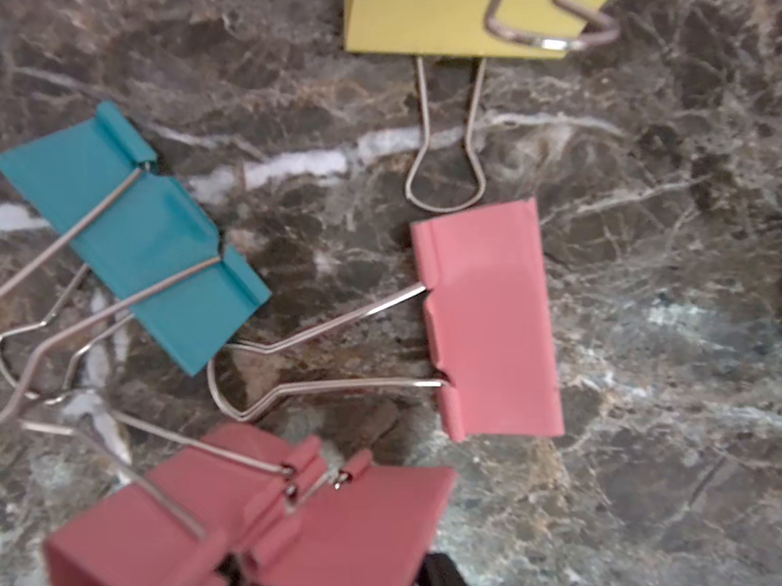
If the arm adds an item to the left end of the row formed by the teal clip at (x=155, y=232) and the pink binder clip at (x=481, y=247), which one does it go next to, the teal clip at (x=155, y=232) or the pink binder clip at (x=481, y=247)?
The teal clip
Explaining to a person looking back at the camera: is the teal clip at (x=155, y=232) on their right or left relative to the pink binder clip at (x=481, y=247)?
Right
